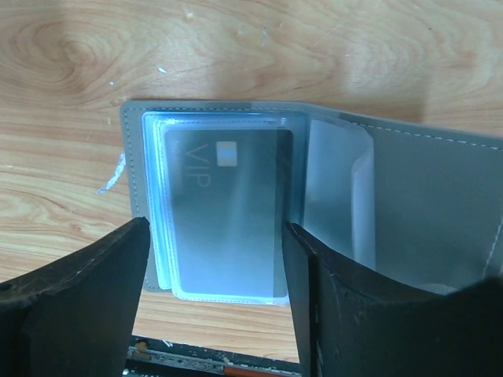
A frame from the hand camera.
**If the fingertips moved straight toward the card holder at (405, 192) and could travel 4.5 cm, would they reach it?
A) No B) Yes**
A)

**Which direction, right or left, would a robot push the card holder at (405, 192) to get it to the grey credit card?
A) right B) left**
B)

